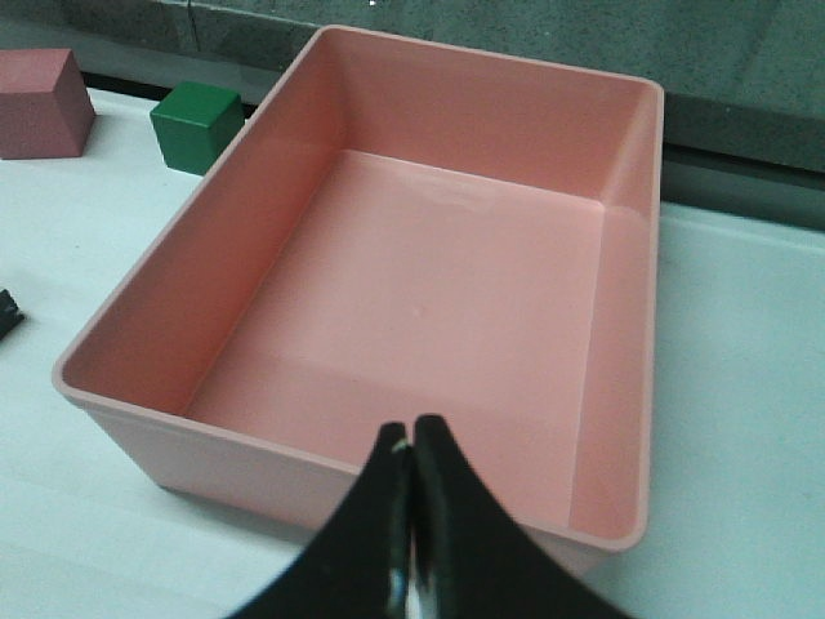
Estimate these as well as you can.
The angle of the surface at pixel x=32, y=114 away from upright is 0 degrees.
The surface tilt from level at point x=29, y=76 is 2 degrees.
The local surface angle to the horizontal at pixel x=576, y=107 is 88 degrees.
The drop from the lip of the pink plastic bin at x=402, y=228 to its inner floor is 97 millimetres.
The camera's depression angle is 51 degrees.
